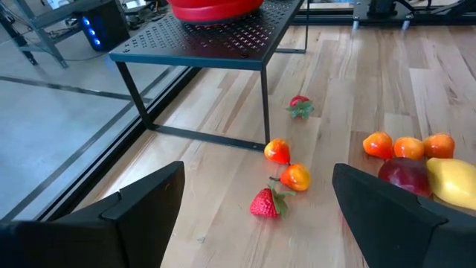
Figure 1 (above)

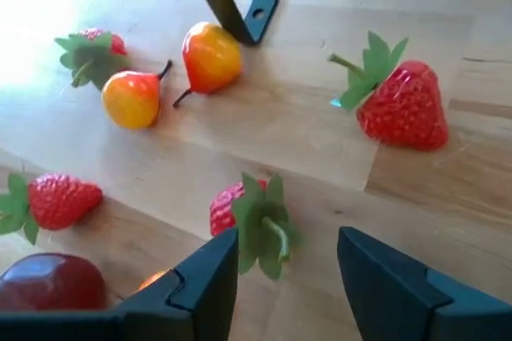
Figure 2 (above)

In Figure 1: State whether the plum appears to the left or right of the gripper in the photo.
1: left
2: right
2
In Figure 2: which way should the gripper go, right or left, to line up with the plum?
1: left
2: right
1
